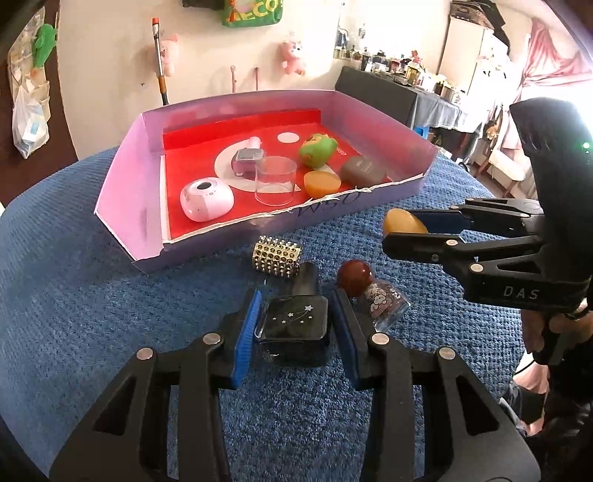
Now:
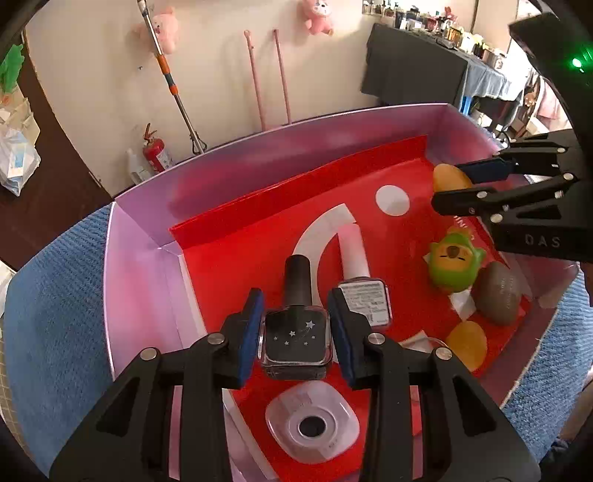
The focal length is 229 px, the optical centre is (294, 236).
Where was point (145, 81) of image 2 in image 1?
[144, 96]
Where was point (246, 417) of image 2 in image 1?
[170, 212]
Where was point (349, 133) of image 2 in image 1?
[263, 101]
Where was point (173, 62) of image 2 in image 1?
[170, 84]
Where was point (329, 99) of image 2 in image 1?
hidden
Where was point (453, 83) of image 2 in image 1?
[404, 113]
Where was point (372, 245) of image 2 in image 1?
[270, 150]
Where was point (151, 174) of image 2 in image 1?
hidden
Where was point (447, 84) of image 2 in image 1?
[399, 114]
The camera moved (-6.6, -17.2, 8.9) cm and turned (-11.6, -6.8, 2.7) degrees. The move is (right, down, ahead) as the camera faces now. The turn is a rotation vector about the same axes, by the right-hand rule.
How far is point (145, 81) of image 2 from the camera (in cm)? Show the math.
Match in image 1: (144, 96)
Lens distortion: too large to triangulate
Depth by eye ≈ 70.7 cm
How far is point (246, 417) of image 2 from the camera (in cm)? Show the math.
Match in image 1: (170, 212)
Lens distortion: too large to triangulate
Depth by eye ≈ 10.9 cm
